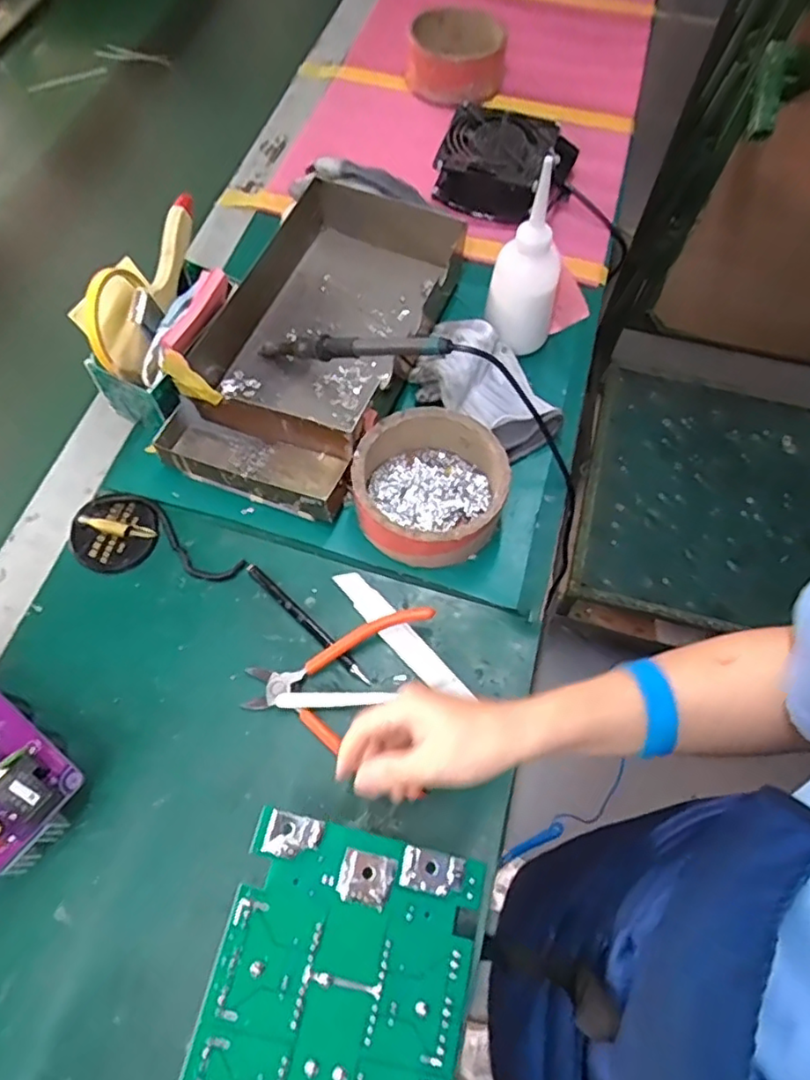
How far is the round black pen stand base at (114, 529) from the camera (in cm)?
51.0
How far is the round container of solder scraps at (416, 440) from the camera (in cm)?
50.9
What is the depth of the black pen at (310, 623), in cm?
48.5
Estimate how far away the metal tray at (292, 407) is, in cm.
57.3
